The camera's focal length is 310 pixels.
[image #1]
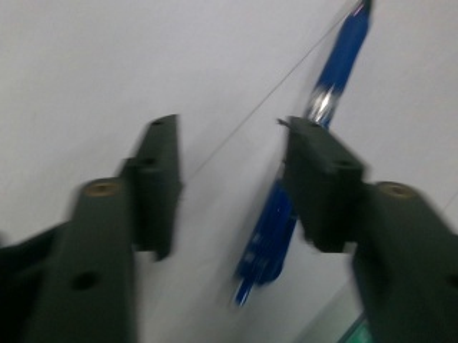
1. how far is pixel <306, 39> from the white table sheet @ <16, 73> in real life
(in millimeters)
125
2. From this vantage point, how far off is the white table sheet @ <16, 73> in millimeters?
121
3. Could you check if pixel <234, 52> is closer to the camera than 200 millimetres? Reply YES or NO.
YES
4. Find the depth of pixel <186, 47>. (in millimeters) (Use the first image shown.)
133
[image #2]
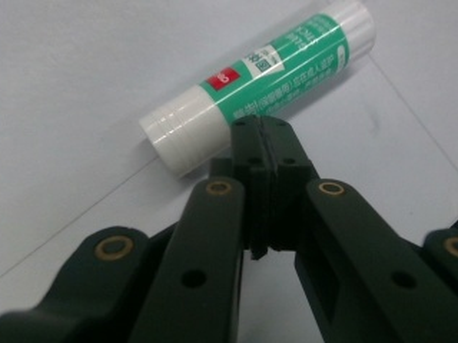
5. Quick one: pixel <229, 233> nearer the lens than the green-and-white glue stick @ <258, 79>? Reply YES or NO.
YES
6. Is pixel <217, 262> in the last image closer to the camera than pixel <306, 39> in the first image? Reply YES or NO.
YES
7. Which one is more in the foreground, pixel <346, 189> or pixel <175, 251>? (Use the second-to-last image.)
pixel <346, 189>
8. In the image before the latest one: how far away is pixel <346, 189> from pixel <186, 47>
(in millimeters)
93
